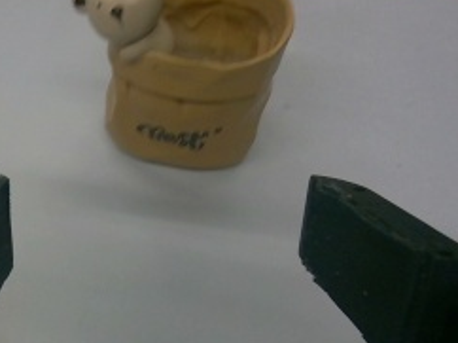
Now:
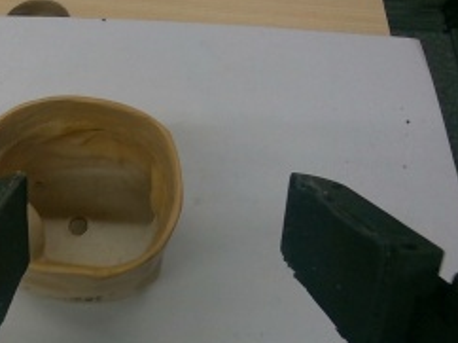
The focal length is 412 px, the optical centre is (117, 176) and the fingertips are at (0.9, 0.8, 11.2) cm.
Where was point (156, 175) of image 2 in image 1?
[263, 40]
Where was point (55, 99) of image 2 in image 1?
out of view
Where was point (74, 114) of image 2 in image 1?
out of view
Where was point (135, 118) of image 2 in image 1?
out of view
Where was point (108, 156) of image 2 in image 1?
[214, 47]
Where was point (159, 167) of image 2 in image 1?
[270, 30]
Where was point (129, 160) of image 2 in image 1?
[232, 51]
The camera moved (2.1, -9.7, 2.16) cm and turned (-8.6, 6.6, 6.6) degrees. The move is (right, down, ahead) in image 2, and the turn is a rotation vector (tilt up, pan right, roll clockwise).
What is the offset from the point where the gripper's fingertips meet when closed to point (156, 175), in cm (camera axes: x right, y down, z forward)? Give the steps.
Match in image 1: (263, 40)
Lens distortion: small
Corrected for the turn = (263, 40) rotated by (8.6, -6.6, -6.6) degrees = (199, -41)
Shift in y = -41 − 175 = -216 px
Pixels from centre = -41 − 176 = -217 px
Depth = (focal length × move down − pixels from centre × move ahead) / shift = (412 × (-9.7) − (-217) × 2.16) / (-216) = (-3996.4 − (-468.72)) / (-216) = -3527.68 / (-216) = 16.3 cm
Right of the camera = (x − centre x) × depth / focal length = (156 − 117) × 16.3 / 412 = 1.5 cm
Down from the camera = (y − centre y) × depth / focal length = (175 − 176) × 16.3 / 412 = 0.0 cm
Offset = (right, down, depth) − fingertips = (1.5, 0.0, 16.3) − (0.9, 0.8, 11.2) = (0.6, -0.8, 5.1) cm
Would the fingertips close on that exact spot? no
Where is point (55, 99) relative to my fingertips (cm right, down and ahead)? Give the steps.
Match in image 1: out of view, so can't triangulate
Estimated depth ≈ 14.8 cm
Right of the camera = (x − centre x) × depth / focal length = (55 − 117) × 14.8 / 412 = -2.2 cm
Down from the camera = (y − centre y) × depth / focal length = (99 − 176) × 14.8 / 412 = -2.8 cm
Offset = (right, down, depth) − fingertips = (-2.2, -2.8, 14.8) − (0.9, 0.8, 11.2) = (-3.1, -3.6, 3.6) cm
Would the fingertips close on that exact spot? no
